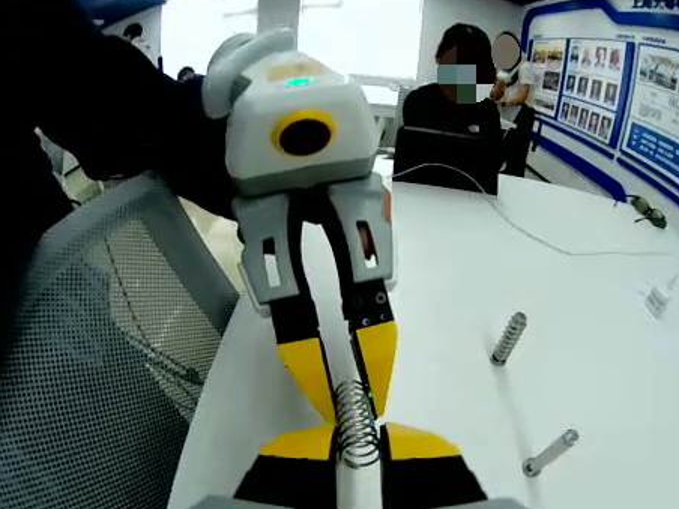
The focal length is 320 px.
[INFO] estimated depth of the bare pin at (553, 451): 14.2 centimeters
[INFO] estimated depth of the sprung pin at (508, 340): 23.5 centimeters
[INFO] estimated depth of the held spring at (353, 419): 12.2 centimeters
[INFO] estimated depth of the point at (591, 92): 205.3 centimeters
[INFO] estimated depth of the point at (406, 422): 20.9 centimeters
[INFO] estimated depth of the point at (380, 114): 189.2 centimeters
